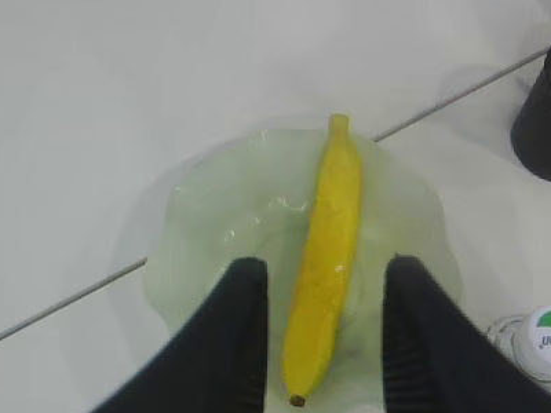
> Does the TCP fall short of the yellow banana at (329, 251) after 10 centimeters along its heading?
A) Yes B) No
A
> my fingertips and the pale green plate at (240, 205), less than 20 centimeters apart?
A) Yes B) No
B
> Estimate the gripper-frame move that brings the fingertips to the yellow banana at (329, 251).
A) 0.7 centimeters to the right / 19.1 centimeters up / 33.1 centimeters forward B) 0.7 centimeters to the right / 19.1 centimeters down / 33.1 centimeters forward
B
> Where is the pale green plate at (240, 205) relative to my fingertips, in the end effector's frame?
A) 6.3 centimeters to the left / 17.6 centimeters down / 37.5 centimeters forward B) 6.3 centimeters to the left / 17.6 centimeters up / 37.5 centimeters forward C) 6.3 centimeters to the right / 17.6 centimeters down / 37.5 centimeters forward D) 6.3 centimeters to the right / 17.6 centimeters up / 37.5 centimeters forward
A
